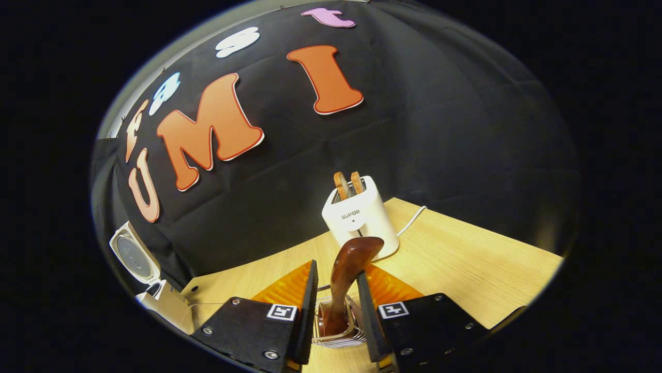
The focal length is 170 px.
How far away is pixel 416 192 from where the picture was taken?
0.516 m

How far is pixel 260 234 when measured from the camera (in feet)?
1.488

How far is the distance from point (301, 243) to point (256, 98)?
50.3 cm

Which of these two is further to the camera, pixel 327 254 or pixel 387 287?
pixel 327 254

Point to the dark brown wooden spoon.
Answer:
(347, 274)

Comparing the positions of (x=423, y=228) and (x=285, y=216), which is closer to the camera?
(x=423, y=228)

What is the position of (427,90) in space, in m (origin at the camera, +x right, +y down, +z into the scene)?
(0.297, -0.353, 0.358)

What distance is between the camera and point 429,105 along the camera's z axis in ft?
1.246

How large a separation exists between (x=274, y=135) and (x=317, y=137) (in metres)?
0.112

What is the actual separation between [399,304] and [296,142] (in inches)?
16.23

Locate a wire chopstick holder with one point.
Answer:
(336, 331)

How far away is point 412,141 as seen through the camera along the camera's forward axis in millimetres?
458

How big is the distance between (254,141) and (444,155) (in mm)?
545

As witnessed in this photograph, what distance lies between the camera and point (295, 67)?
0.327 meters

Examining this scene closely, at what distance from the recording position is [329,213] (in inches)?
11.26

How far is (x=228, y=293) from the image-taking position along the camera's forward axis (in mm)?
320

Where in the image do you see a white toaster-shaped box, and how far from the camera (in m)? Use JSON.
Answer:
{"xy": [361, 220], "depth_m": 0.266}

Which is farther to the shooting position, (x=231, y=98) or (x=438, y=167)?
(x=438, y=167)

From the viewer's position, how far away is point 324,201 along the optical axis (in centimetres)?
47.0

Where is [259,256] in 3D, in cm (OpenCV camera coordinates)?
(-24.5, 25.3, 48.1)
